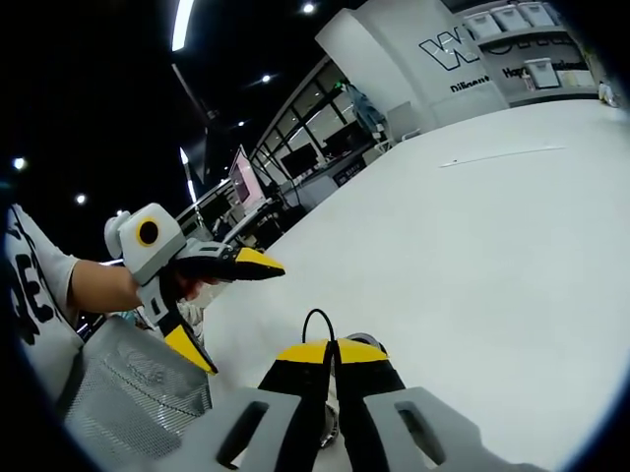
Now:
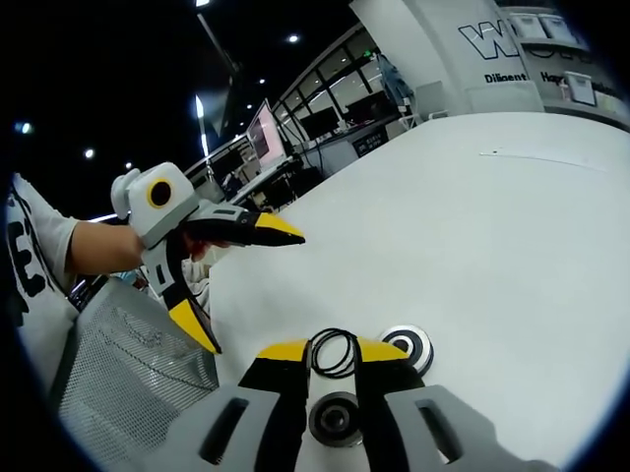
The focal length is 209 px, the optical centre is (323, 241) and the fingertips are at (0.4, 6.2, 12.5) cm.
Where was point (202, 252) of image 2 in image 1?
[195, 290]
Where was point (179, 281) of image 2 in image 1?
[173, 311]
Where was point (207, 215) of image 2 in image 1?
[194, 253]
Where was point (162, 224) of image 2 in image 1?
[153, 262]
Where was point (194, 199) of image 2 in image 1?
[181, 237]
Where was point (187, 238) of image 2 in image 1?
[179, 276]
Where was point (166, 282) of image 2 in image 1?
[161, 313]
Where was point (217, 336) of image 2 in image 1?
[212, 357]
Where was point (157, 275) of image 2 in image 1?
[152, 308]
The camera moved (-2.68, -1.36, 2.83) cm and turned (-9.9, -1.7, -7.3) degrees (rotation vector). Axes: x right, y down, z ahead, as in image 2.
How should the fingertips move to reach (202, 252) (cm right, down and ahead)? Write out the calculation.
In image 1: (195, 290)
Lens distortion: too large to triangulate
Estimated depth ~ 22.8 cm
Right of the camera ~ -15.1 cm
Down from the camera ~ 1.3 cm
Offset = (right, down, depth) - fingertips = (-15.1, 1.3, 22.8) - (0.4, 6.2, 12.5) = (-15.5, -4.9, 10.3) cm
Between the fingers? no
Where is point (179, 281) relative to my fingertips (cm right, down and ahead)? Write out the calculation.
In image 1: (173, 311)
Lens distortion: too large to triangulate
Estimated depth ~ 14.5 cm
Right of the camera ~ -12.3 cm
Down from the camera ~ 3.4 cm
Offset = (right, down, depth) - fingertips = (-12.3, 3.4, 14.5) - (0.4, 6.2, 12.5) = (-12.7, -2.8, 2.0) cm
Between the fingers? no
